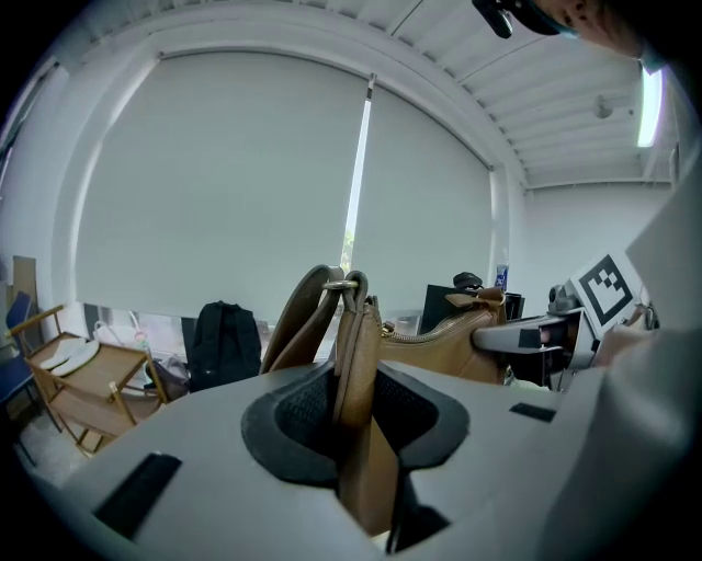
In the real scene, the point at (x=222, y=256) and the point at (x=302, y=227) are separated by 16.8 inches, point to point.
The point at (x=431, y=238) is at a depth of 45.2 inches.
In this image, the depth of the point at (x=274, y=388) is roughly 2.5 inches.
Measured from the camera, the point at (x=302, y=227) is 32.1 inches away.
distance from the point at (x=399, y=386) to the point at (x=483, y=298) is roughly 7.0 inches
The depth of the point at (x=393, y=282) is 41.4 inches.
